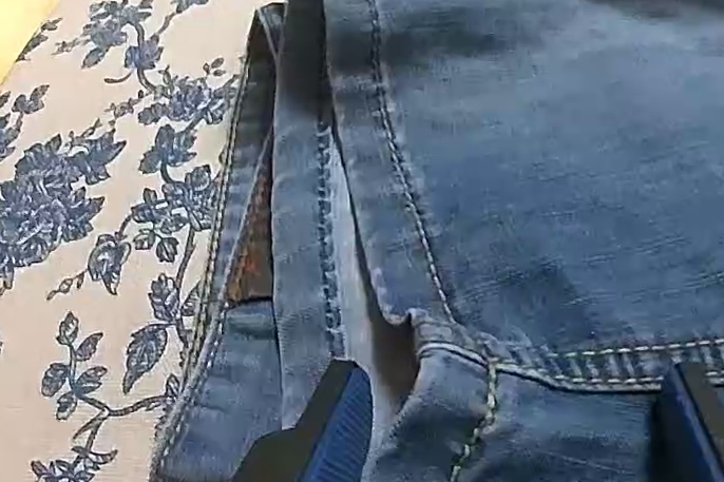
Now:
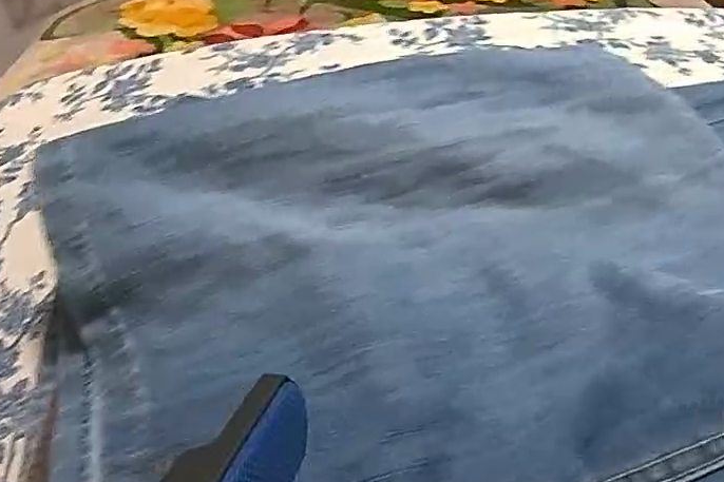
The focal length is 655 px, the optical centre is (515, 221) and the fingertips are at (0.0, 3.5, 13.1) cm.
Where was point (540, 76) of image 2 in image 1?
out of view
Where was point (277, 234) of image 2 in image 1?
[581, 15]
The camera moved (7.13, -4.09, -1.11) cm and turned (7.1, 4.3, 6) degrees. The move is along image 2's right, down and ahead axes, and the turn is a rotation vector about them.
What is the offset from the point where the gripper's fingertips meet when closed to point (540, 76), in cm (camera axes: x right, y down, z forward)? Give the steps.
In image 1: out of view, so can't triangulate
Estimated depth ≈ 27.4 cm
Right of the camera = (x − centre x) × depth ÷ focal length = (540 − 515) × 27.4 ÷ 655 = 1.0 cm
Down from the camera = (y − centre y) × depth ÷ focal length = (76 − 221) × 27.4 ÷ 655 = -6.1 cm
Offset = (right, down, depth) − fingertips = (1.0, -6.1, 27.4) − (0.0, 3.5, 13.1) = (1.0, -9.6, 14.3) cm
Between the fingers? no
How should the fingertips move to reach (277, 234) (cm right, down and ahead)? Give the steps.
In image 1: (581, 15)
Lens distortion: small
Without the rotation = (581, 15) rotated by (-7.1, -4.3, -6) degrees = (513, 99)
Parallax in x = 513 − 277 = 236 px
Pixels from centre = 513 − 515 = -2 px
Depth = (focal length × move right − pixels from centre × move ahead) ÷ parallax = (655 × 7.13 − (-2) × (-1.11)) ÷ 236 = (4670.15 − 2.22) ÷ 236 = 4667.93 ÷ 236 = 19.8 cm
Right of the camera ≈ -7.6 cm
Down from the camera ≈ 0.4 cm
Offset = (right, down, depth) − fingertips = (-7.6, 0.4, 19.8) − (0.0, 3.5, 13.1) = (-7.6, -3.1, 6.7) cm
Between the fingers? no
